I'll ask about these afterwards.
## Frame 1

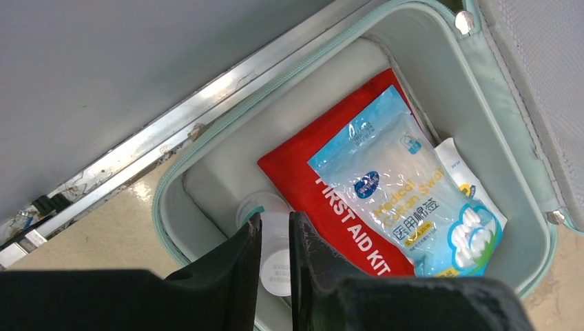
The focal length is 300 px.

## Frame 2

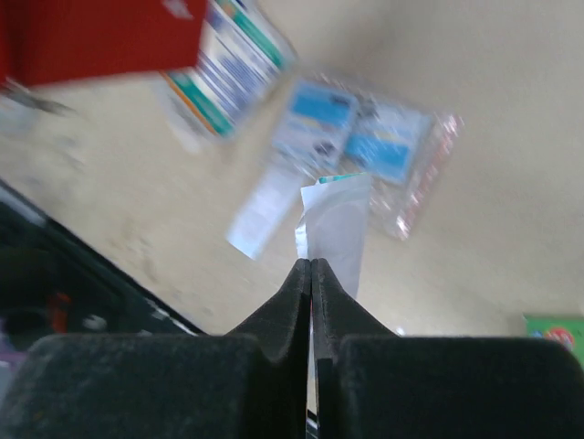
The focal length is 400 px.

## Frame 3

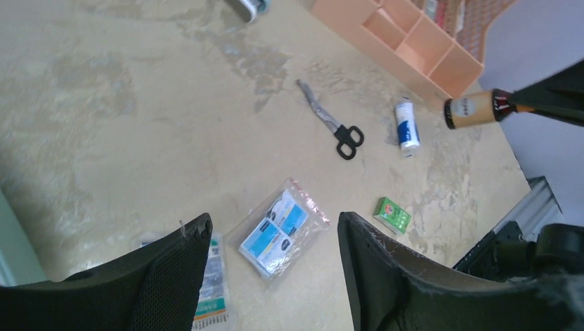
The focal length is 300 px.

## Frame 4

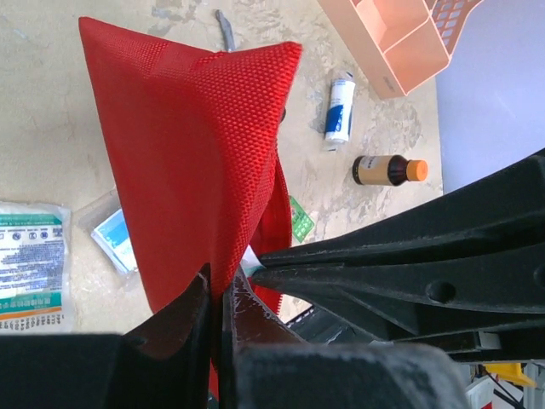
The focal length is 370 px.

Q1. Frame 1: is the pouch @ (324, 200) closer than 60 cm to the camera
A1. yes

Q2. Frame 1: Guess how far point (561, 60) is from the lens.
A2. 22.5 cm

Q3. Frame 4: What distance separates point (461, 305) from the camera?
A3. 13.6 cm

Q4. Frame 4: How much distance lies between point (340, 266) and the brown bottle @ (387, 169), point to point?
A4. 39.4 cm

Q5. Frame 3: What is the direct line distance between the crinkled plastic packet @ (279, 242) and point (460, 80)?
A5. 48.0 cm

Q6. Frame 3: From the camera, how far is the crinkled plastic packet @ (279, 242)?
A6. 37.1 cm

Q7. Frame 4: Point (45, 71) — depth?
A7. 28.4 cm

